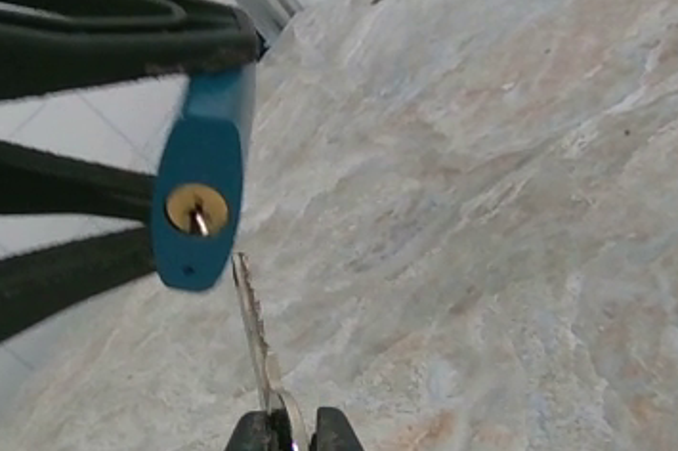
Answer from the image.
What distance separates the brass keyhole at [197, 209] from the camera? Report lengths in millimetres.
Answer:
approximately 126 millimetres
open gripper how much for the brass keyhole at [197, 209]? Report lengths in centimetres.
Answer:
approximately 1.0 centimetres
